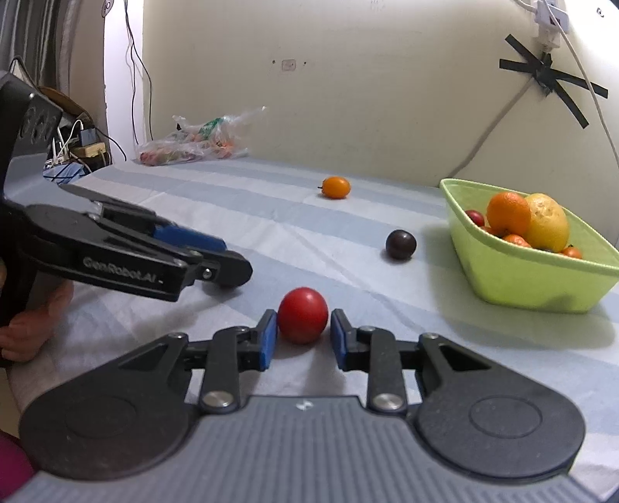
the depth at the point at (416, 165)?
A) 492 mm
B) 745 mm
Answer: A
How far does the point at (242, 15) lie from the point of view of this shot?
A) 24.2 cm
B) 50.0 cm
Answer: B
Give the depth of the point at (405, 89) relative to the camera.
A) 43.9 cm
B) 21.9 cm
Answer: A
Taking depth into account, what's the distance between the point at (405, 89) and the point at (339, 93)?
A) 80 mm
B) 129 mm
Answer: B
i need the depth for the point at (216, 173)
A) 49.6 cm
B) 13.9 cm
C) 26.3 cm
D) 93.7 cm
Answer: A
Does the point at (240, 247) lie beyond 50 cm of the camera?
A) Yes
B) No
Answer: B
